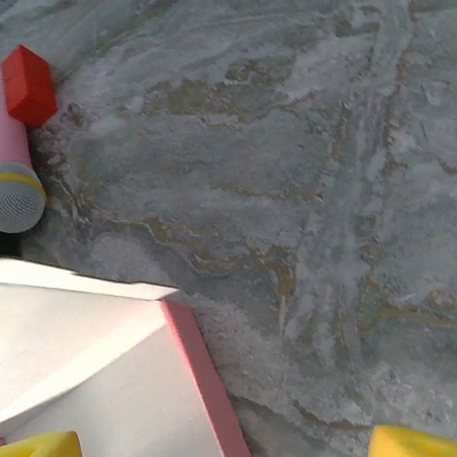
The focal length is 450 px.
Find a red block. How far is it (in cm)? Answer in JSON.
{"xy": [28, 84], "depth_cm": 37.6}
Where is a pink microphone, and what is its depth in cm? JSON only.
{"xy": [11, 174], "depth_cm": 34.5}
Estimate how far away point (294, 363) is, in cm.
24.1
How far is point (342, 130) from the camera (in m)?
0.248
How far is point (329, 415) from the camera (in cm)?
22.7
